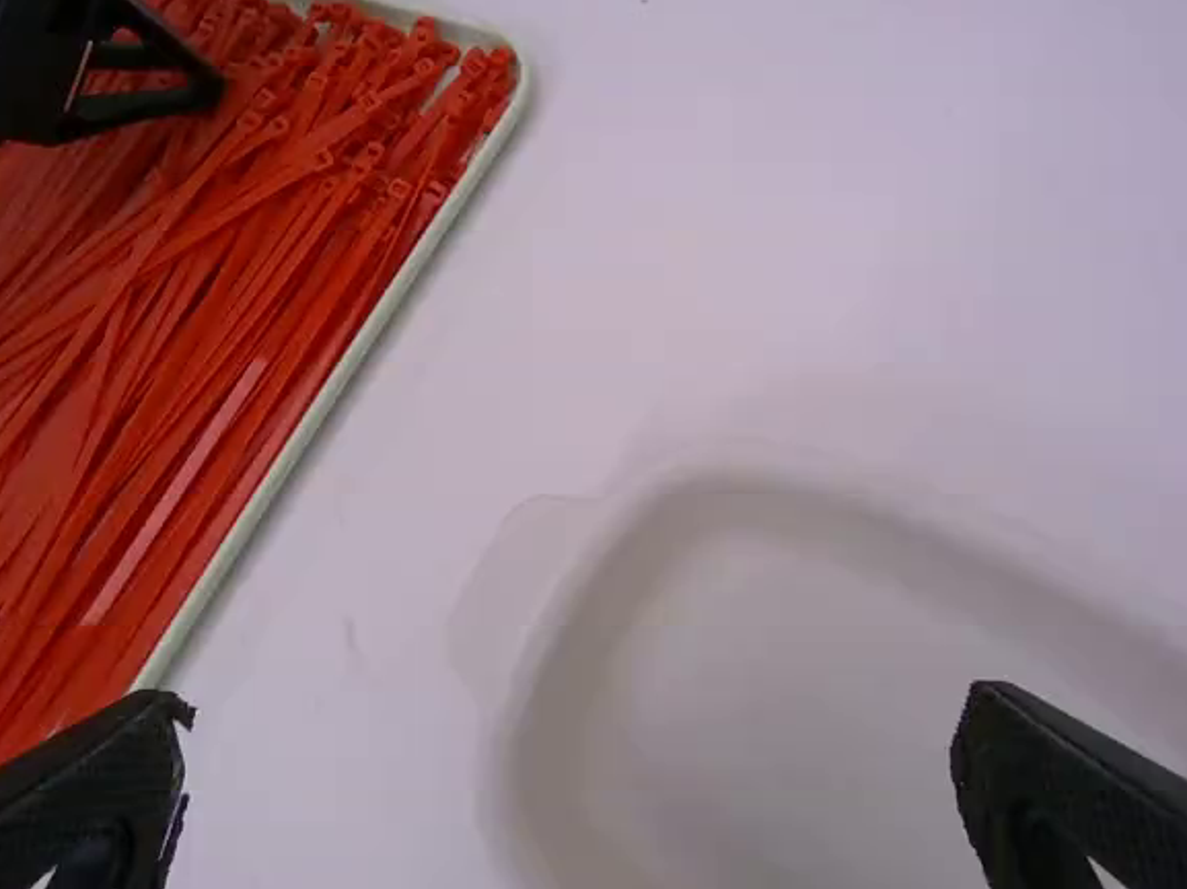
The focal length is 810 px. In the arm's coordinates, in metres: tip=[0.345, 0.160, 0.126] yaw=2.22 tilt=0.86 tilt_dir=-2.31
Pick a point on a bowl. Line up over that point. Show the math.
Bowl: at (834, 655)
Spot straight below the gripper: (688, 755)
Offset right in the picture ≈ 0.044 m
Offset up in the picture ≈ 0.028 m
Picture right, in the arm's axes = (cos(yaw), sin(yaw)) = (cos(2.22), sin(2.22)) = (-0.605, 0.797)
Picture up, in the arm's axes = (-sin(yaw), cos(yaw)) = (-0.797, -0.605)
Move = offset right × picture right + offset up × picture up = 0.044 × (-0.605, 0.797) + 0.028 × (-0.797, -0.605) = (-0.049, 0.018) m
Goal = tip + move = (0.345, 0.160) + (-0.049, 0.018) = (0.296, 0.178) m
Length of the move = √((-0.049)² + 0.018²) = 0.052 m
Lined up already (within 0.02 m)? 0.052 ≥ 0.02, so no
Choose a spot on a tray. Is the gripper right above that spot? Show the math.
Tray: at (307, 429)
Spot straight below the gripper: (688, 755)
Offset right in the picture ≈ -0.133 m
Offset up in the picture ≈ 0.114 m
Picture right, in the arm's axes = (cos(yaw), sin(yaw)) = (cos(2.22), sin(2.22)) = (-0.605, 0.797)
Picture up, in the arm's axes = (-sin(yaw), cos(yaw)) = (-0.797, -0.605)
Move = offset right × picture right + offset up × picture up = -0.133 × (-0.605, 0.797) + 0.114 × (-0.797, -0.605) = (-0.010, -0.175) m
Goal = tip + move = (0.345, 0.160) + (-0.010, -0.175) = (0.335, -0.015) m
Length of the move = √((-0.010)² + (-0.175)²) = 0.175 m
Lined up (within 0.02 m)? 0.175 ≥ 0.02, so no
